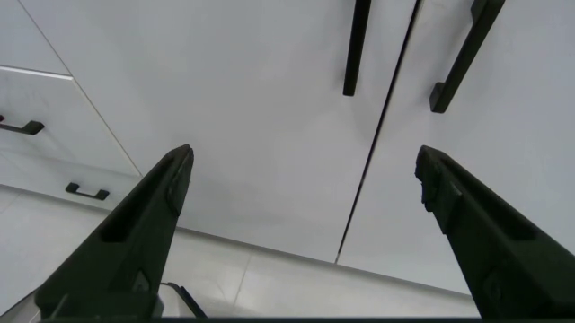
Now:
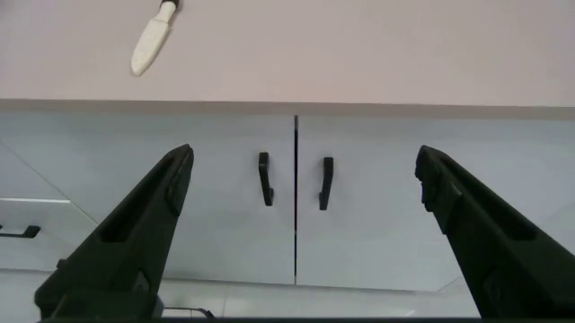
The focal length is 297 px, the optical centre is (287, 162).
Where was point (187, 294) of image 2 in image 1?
[200, 255]
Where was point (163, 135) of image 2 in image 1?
out of view
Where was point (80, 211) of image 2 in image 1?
[86, 98]
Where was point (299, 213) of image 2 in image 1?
[387, 128]
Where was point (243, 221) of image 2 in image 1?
[295, 137]
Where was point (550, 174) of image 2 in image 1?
out of view
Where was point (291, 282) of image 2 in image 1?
[331, 260]
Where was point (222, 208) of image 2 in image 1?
[271, 106]
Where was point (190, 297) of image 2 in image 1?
[204, 258]
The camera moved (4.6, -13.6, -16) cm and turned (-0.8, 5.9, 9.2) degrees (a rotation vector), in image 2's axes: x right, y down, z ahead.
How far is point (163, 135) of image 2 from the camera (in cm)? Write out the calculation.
Same point in image 1: out of view, so can't triangulate
Depth ≈ 34.2 cm
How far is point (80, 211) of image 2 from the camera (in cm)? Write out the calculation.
Same point in image 1: (86, 98)
Lens distortion: small
Corrected for the turn = (86, 98) rotated by (0.8, -5.9, -9.2) degrees = (28, 127)
Parallax in y = 127 − 211 = -84 px
Pixels from centre = 127 − 162 = -35 px
Depth = (focal length × move down − pixels from centre × move ahead) ÷ parallax = (297 × (-13.6) − (-35) × (-16)) ÷ (-84) = (-4039.2 − 560) ÷ (-84) = -4599.2 ÷ (-84) = 54.8 cm
